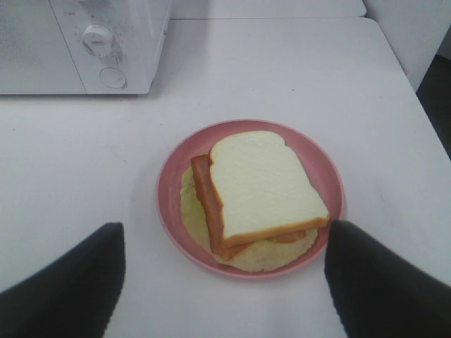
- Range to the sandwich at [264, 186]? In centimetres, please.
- 37.1 cm
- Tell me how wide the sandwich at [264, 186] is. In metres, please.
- 0.139 m
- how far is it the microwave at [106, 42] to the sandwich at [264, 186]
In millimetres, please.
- 266 mm
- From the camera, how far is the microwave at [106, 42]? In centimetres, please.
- 44.1 cm
